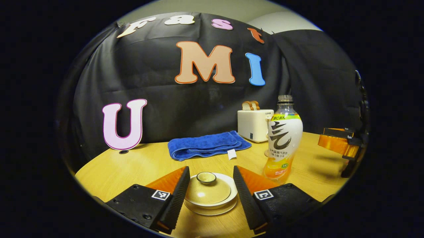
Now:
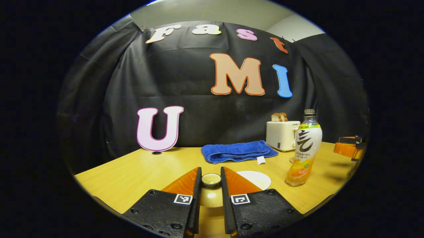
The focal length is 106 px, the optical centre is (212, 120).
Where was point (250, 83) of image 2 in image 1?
[218, 71]
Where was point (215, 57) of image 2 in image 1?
[182, 45]
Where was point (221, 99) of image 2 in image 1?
[187, 88]
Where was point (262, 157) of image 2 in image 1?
[233, 150]
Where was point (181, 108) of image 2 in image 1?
[144, 101]
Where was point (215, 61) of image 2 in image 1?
[182, 49]
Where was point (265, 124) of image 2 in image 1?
[235, 114]
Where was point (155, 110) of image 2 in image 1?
[118, 105]
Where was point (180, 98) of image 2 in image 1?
[144, 90]
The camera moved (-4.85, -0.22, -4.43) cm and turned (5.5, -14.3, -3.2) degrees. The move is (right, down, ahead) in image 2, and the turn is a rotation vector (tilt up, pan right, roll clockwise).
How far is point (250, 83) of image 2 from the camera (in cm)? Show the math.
Match in image 1: (218, 71)
Lens distortion: too large to triangulate
Estimated depth ≈ 64.5 cm
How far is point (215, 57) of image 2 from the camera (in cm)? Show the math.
Match in image 1: (182, 45)
Lens distortion: too large to triangulate
Estimated depth ≈ 57.7 cm
